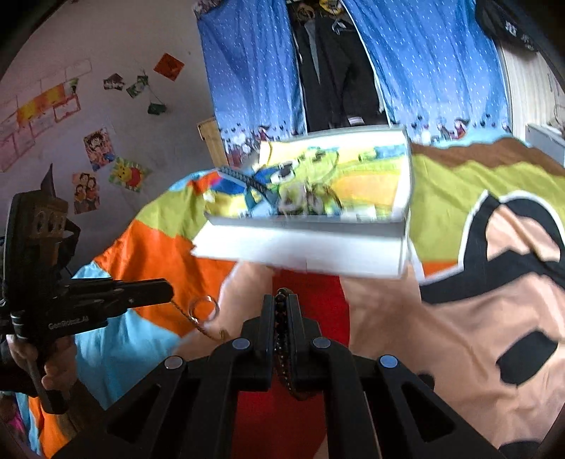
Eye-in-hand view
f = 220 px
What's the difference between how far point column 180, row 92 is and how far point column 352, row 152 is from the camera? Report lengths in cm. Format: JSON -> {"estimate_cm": 146.6}
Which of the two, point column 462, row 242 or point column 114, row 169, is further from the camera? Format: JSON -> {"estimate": "point column 114, row 169"}
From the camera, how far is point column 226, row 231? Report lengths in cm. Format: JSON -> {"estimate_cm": 38.3}
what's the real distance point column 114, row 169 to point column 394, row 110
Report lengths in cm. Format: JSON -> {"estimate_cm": 221.8}
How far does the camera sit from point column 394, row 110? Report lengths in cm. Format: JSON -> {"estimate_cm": 70.7}
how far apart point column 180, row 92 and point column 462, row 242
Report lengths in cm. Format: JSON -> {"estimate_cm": 275.5}
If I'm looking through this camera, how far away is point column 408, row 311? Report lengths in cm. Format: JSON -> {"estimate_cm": 19.8}
